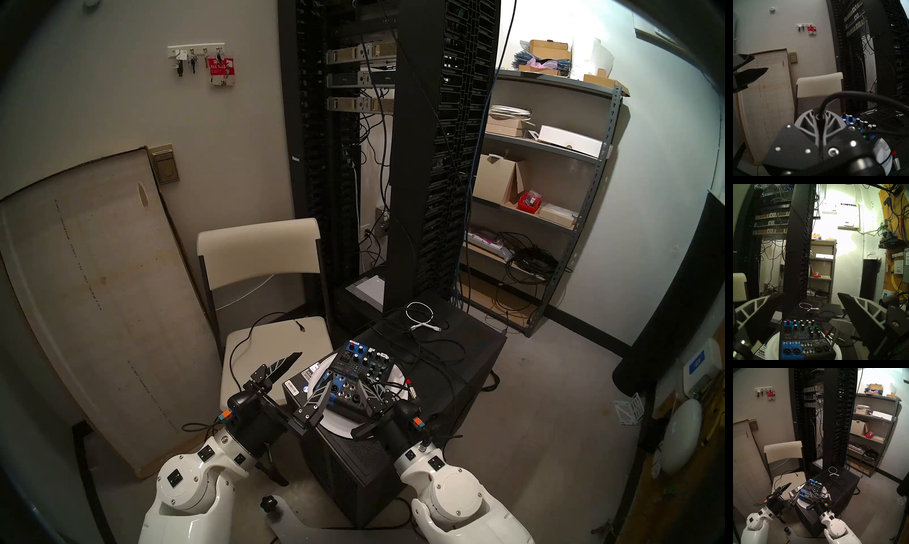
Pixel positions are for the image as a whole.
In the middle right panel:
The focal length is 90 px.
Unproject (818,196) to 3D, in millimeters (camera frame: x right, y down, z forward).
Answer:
(-15, -1278, 1280)

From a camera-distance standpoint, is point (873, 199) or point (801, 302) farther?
point (873, 199)

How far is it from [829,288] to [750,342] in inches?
76.43

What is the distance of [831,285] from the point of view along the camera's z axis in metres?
1.838

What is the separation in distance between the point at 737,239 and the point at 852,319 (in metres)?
1.124

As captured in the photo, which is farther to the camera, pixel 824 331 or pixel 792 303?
pixel 792 303

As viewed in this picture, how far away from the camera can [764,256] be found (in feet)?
4.211

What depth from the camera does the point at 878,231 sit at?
150.8cm

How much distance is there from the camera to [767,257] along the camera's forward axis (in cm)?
136.4

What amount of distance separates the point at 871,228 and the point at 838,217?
0.760 m

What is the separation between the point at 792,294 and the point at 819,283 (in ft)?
4.360

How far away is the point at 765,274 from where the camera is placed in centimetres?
136.7

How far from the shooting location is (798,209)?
0.628 meters

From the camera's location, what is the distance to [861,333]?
0.242ft

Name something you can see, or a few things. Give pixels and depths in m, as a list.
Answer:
- silvery plug (834, 338): 0.189 m

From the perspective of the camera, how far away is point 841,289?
1950 mm

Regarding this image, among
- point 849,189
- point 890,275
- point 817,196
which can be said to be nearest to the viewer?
point 890,275

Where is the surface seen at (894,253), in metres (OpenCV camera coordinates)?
(1.019, -0.252, 1.093)
